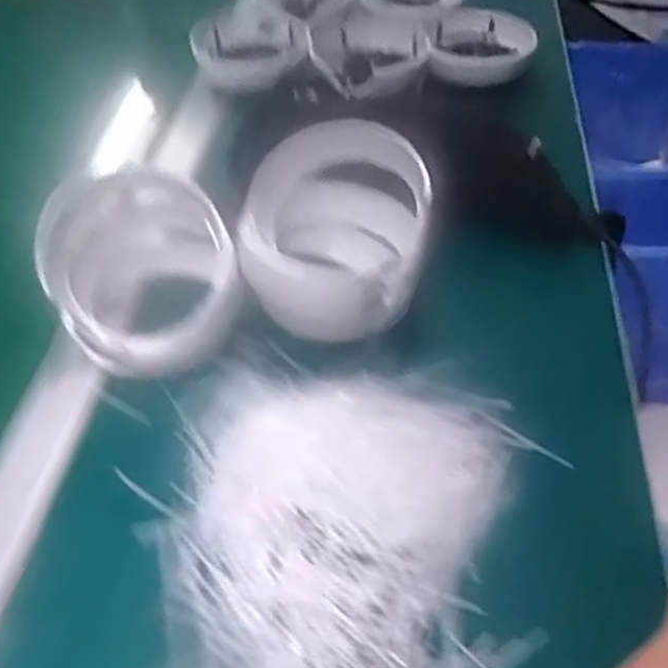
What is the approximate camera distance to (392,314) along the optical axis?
0.491 m

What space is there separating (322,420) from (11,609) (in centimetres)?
19.3

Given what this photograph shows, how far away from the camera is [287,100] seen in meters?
0.708

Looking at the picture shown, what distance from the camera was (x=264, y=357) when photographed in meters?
0.479

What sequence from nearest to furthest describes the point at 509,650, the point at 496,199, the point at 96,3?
1. the point at 509,650
2. the point at 496,199
3. the point at 96,3

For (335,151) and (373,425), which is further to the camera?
(335,151)

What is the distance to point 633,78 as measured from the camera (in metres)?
1.195

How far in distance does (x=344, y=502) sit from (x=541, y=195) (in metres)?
0.298

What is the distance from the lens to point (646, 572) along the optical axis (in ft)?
1.181

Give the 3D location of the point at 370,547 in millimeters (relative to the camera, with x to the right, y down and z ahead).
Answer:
(20, 116, 374)

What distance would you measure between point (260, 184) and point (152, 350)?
0.147 m

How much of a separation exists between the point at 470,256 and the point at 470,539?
0.257 metres

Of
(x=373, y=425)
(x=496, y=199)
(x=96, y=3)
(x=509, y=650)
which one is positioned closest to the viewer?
(x=509, y=650)

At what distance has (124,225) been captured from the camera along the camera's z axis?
0.538 m

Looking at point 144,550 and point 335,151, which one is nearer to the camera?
point 144,550

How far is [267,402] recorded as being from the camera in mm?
446

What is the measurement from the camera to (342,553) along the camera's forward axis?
37.2 centimetres

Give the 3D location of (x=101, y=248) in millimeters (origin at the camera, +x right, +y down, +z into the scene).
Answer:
(-174, -62, 554)

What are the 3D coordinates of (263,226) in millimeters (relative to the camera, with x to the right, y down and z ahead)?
(-53, -79, 551)

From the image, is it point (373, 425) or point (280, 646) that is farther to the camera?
point (373, 425)

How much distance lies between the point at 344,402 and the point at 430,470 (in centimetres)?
7.1

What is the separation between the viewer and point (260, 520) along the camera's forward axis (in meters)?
0.389

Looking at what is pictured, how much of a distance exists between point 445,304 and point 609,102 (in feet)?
2.684
